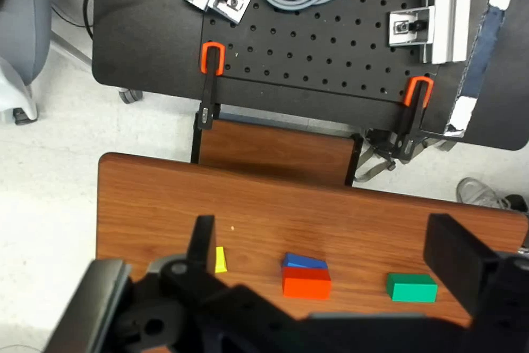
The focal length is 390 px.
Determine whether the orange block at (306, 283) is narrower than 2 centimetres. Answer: no
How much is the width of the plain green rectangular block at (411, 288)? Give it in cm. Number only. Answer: 4.1
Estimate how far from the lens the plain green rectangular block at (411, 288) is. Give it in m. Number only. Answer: 0.542
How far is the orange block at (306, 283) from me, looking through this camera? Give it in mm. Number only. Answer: 521
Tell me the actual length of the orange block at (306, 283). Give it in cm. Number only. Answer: 6.7
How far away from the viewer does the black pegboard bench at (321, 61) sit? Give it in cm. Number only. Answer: 49.2
